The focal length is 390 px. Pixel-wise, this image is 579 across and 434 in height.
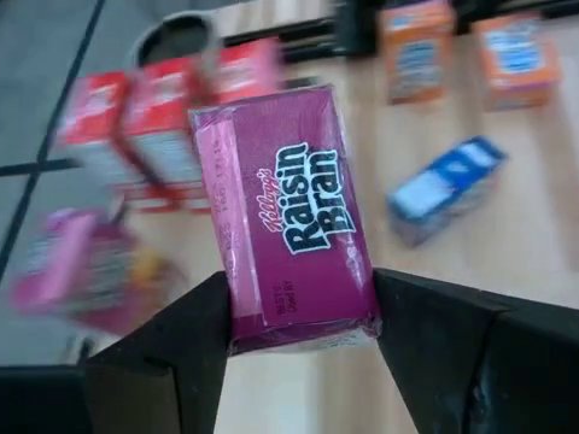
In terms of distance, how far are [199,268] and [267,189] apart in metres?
0.26

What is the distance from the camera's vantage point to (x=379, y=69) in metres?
0.61

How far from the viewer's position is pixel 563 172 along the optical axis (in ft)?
1.52

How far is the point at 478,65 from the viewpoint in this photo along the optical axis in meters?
0.56

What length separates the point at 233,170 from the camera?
107mm

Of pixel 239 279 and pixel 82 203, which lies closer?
pixel 239 279

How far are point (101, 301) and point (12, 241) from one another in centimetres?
196.2

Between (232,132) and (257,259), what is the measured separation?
0.120 feet

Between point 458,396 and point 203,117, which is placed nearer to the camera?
point 458,396

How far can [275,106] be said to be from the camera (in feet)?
0.36

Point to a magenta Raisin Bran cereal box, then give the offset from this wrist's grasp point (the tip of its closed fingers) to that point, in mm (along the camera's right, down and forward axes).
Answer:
[288,211], offset (-3, -21, -7)

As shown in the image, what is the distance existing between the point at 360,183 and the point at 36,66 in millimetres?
2765

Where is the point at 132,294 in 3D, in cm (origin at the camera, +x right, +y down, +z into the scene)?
(-11.6, 5.7, 27.8)

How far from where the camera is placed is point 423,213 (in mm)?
403

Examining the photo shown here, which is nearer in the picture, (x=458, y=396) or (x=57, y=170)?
(x=458, y=396)

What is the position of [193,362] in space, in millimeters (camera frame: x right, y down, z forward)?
(-17, 26, 68)

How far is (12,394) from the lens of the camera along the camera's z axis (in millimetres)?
34

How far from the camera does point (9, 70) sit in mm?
2520
